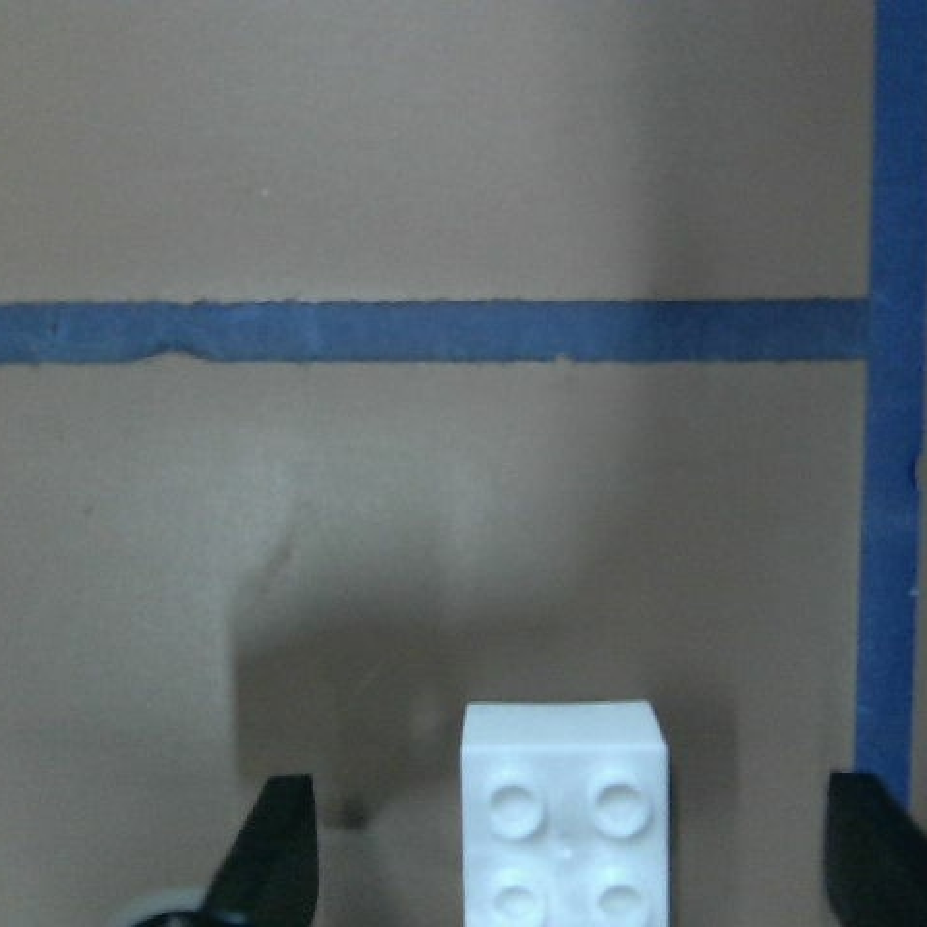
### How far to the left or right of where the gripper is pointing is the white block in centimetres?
Left 0.3 cm.

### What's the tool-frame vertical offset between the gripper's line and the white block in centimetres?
Up 1.0 cm.

